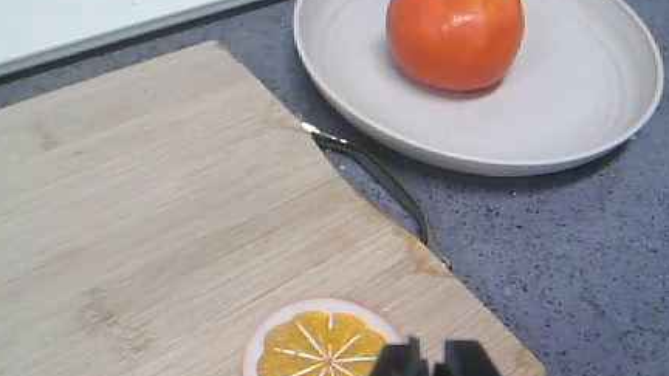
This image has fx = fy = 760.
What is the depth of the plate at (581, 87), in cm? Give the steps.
Physical size ≈ 19.4 cm
Edges: (297, 6), (657, 105)
Size in the image = √((657 - 297)² + (105 - 6)²) = 373 px
Depth = focal length · physical size / size in the image = 760 · 19.4 / 373 = 39.5 cm
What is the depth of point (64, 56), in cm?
37.9
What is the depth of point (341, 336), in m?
0.280
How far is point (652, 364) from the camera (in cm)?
31.6
